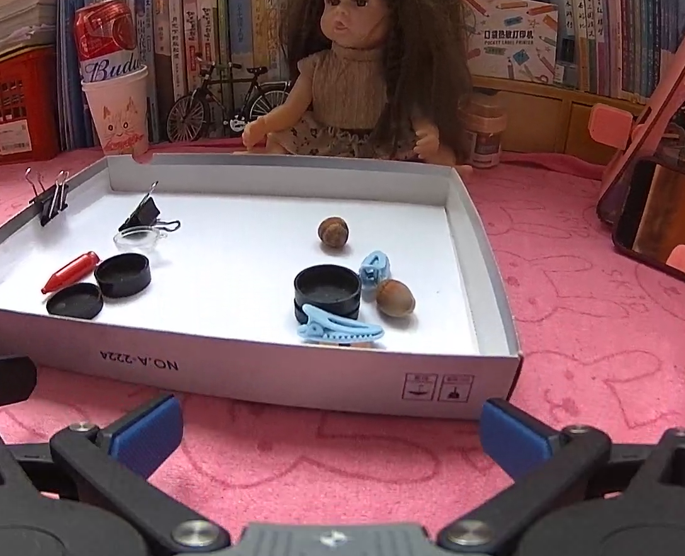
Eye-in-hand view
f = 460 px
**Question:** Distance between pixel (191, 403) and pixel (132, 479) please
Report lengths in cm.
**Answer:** 12.2 centimetres

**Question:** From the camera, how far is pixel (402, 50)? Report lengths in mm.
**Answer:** 386 millimetres

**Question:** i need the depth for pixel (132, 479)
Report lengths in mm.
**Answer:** 66 millimetres

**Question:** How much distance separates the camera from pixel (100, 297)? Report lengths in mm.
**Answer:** 234 millimetres

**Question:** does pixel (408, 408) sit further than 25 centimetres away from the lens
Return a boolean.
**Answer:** false

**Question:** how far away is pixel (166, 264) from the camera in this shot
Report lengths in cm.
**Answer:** 27.8 centimetres

